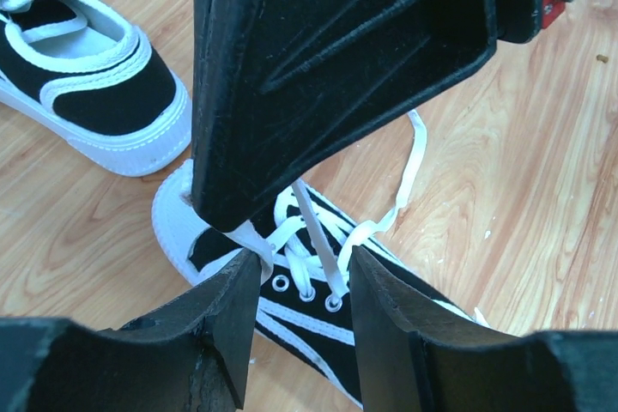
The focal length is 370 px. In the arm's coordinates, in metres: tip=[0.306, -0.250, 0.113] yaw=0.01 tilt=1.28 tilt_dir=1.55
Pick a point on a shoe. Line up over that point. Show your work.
Shoe: pixel (93, 59)
Going straight down, the gripper lands at: (295, 277)
Error right in the picture: about -0.107 m
Error up in the picture: about 0.099 m
Picture right, in the arm's axes = (cos(yaw), sin(yaw)) = (cos(0.01), sin(0.01)) = (1.000, 0.010)
Picture up, in the arm's axes = (-sin(yaw), cos(yaw)) = (-0.010, 1.000)
Move = error right * picture right + error up * picture up = -0.107 * (1.000, 0.010) + 0.099 * (-0.010, 1.000) = (-0.108, 0.098) m
Goal = tip + move = (0.306, -0.250) + (-0.108, 0.098) = (0.198, -0.152) m
Distance to move = sqrt((-0.108)^2 + 0.098^2) = 0.146 m
Already lined up (within 0.02 m)? 0.146 >= 0.02, so no
